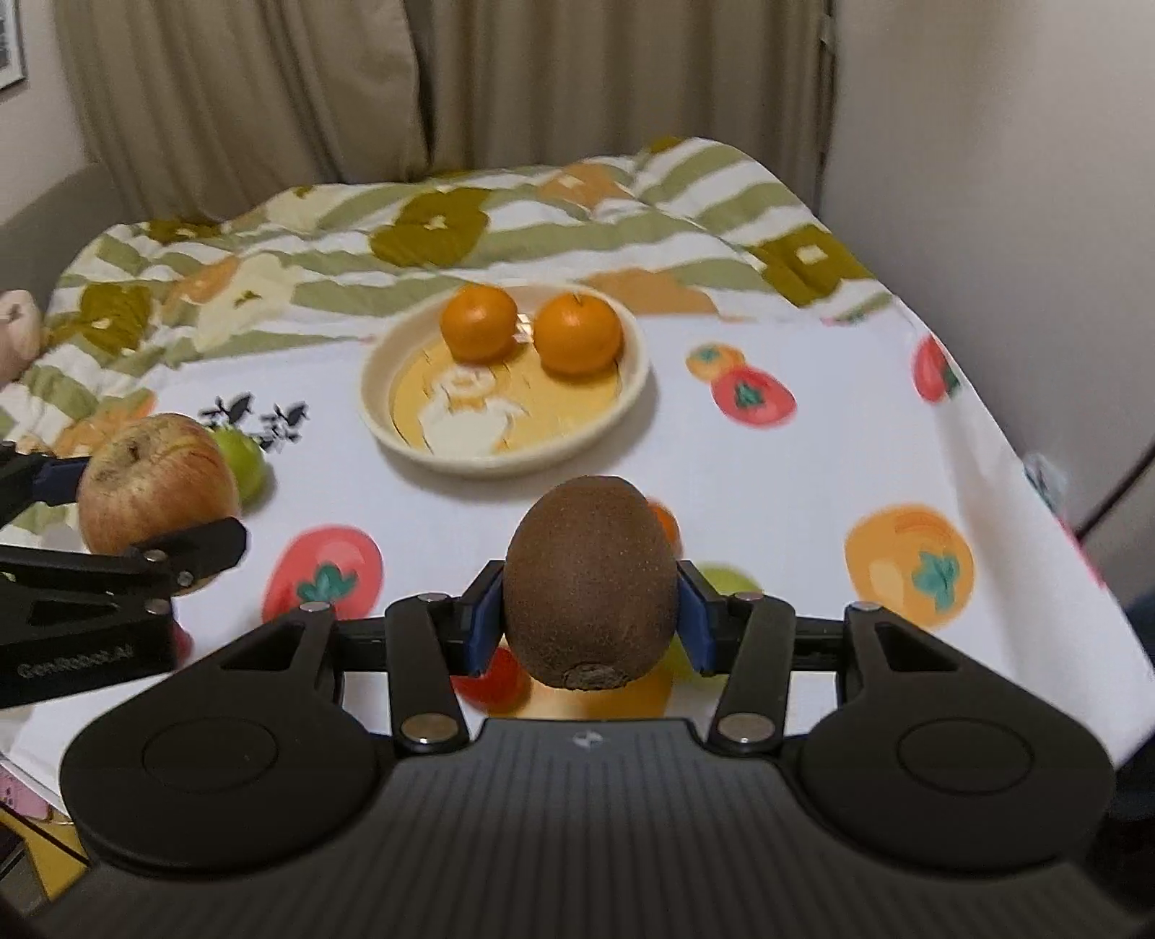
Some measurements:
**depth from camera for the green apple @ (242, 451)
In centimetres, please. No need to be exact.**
Depth: 30 centimetres.

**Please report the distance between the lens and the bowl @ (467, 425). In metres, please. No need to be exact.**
Looks like 0.35 metres.

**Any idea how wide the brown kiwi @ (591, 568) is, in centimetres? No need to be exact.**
Somewhere near 4 centimetres.

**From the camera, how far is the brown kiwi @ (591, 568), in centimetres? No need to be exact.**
The brown kiwi @ (591, 568) sits about 12 centimetres away.

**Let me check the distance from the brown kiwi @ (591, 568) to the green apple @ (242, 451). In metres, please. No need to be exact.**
Best guess: 0.29 metres.

